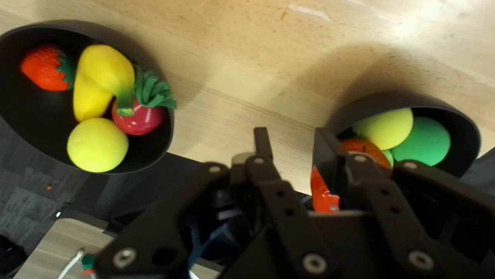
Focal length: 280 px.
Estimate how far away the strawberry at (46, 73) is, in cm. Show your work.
Physical size ~ 4.3 cm
Opposite edges: (36, 85), (64, 53)
Apparent size = sqrt((64 - 36)**2 + (85 - 53)**2) = 43 px
Distance from the camera = focal length * physical size / apparent size = 280 * 4.3 / 43 = 28.0 cm
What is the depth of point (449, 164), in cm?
33.8
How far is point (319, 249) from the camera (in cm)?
7.1
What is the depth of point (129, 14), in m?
0.277
